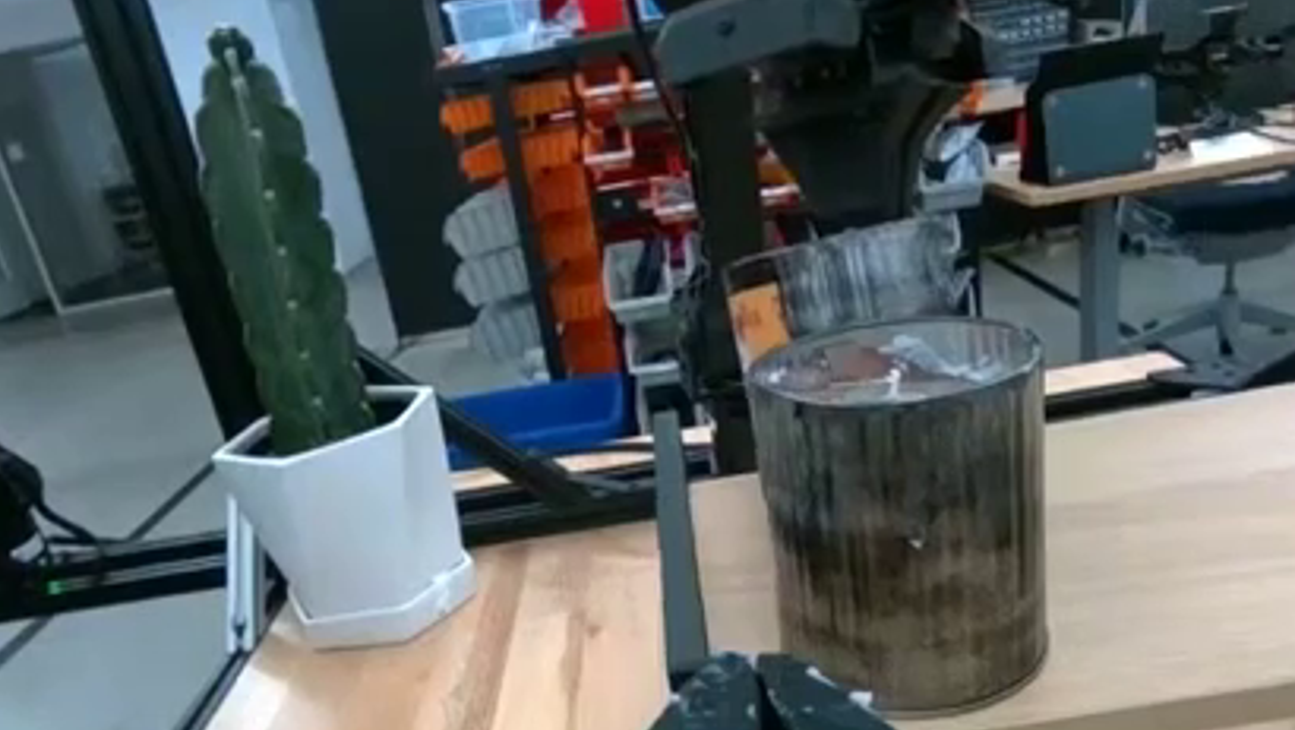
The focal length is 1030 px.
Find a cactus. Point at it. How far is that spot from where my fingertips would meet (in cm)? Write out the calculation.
Where the fingertips would meet: pixel (746, 693), depth ≈ 10.9 cm
Cactus: pixel (257, 178), depth ≈ 58.8 cm
Ahead = object depth - fingertip depth = 58.8 - 10.9 = 47.9 cm
Right of the fingertips ≈ -23.5 cm
Down from the fingertips ≈ -21.4 cm
Total distance = √(ahead² + right² + down²) = √(47.9² + (-23.5)² + (-21.4)²) = 57.5 cm
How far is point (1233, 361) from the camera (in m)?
3.061
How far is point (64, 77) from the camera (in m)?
4.770
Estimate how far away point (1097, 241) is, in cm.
254.8
